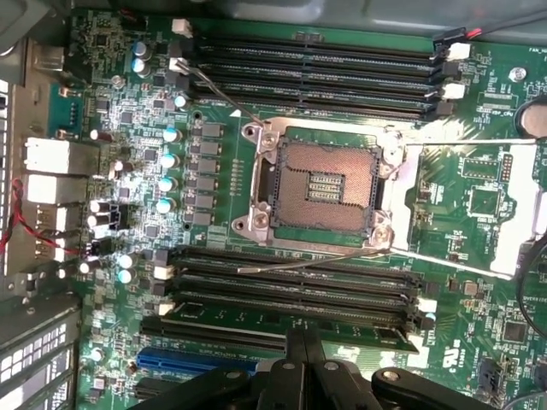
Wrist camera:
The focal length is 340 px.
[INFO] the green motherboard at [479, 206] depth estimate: 194 mm.
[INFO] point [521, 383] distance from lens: 199 mm.
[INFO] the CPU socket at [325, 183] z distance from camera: 197 mm.
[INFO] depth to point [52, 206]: 193 mm.
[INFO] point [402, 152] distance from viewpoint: 191 mm.
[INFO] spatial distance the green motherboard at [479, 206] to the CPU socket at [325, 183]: 90 mm.
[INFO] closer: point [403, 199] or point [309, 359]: Point [309, 359].
